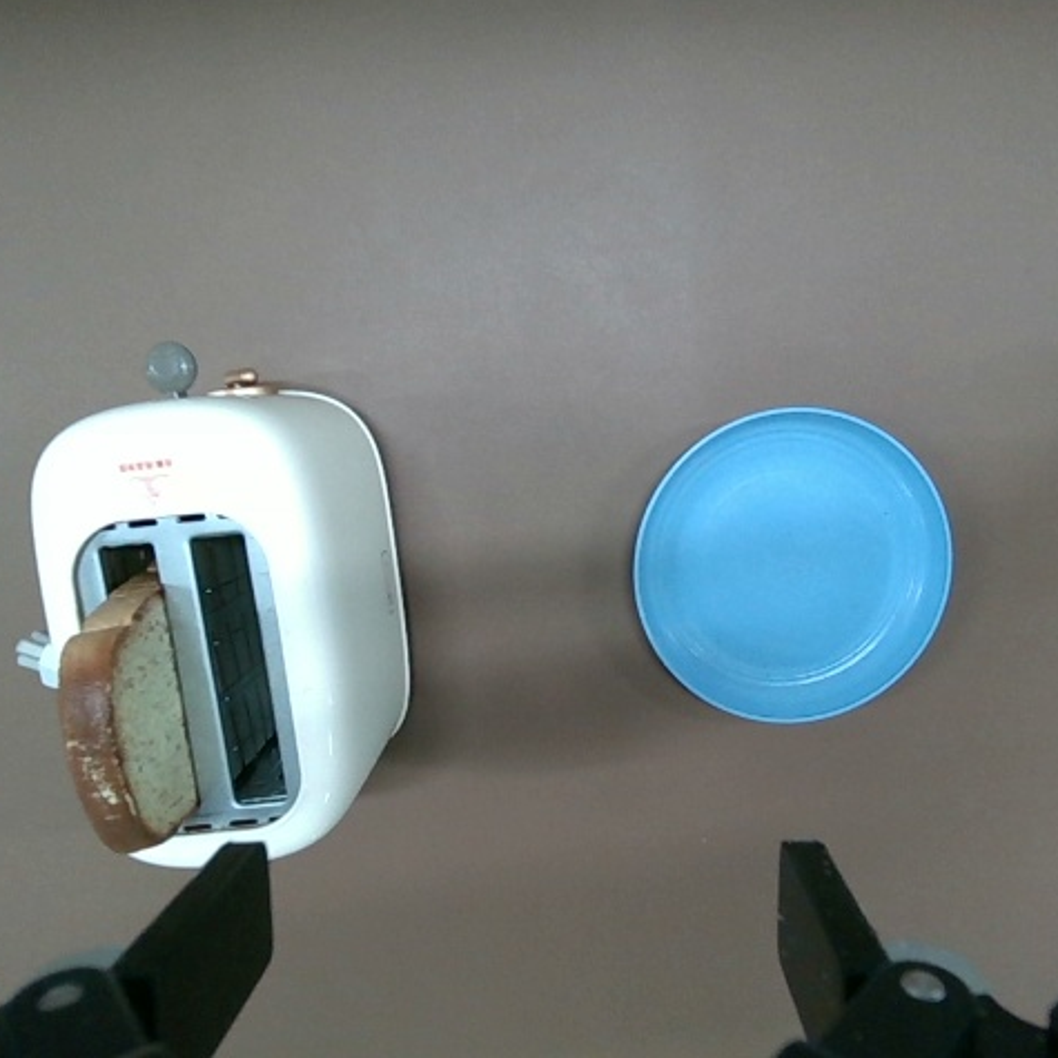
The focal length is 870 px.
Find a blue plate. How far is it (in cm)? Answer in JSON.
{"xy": [794, 535], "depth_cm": 54.9}
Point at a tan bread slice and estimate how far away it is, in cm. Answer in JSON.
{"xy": [121, 702], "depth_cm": 34.2}
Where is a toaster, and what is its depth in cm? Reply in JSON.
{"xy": [241, 491], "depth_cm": 38.1}
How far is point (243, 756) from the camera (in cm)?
43.2
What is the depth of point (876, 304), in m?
0.534
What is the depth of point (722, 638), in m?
0.556
